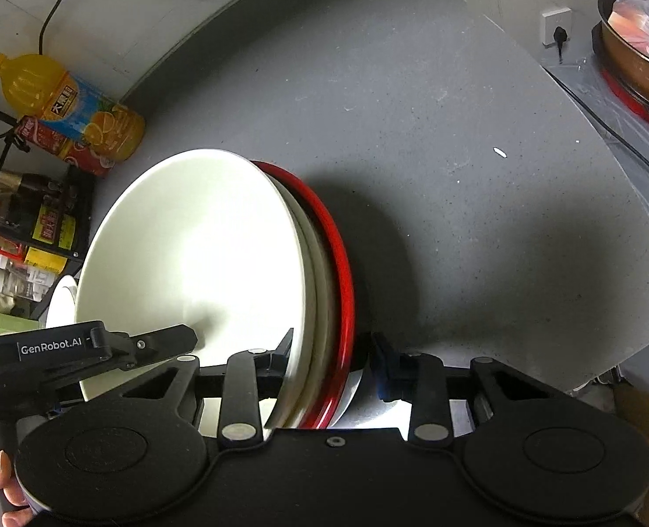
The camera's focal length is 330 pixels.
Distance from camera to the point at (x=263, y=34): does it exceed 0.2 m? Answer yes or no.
yes
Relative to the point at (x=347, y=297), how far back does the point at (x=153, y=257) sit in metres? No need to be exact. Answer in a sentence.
From the camera, the point at (x=153, y=257) is more distant than the point at (x=347, y=297) by 0.06 m.
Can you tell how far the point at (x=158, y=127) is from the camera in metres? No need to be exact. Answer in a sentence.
Looking through the camera, the point at (x=158, y=127) is about 0.38 m away.
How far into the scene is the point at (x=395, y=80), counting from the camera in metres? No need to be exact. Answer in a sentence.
In camera coordinates, the point at (x=395, y=80) has a depth of 0.22 m.
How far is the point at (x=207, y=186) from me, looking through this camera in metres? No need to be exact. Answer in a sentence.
The z-distance from the camera to the point at (x=207, y=186) is 0.15 m.
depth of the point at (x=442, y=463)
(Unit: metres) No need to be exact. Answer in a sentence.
In this image, the depth of the point at (x=442, y=463) is roughly 0.05 m.
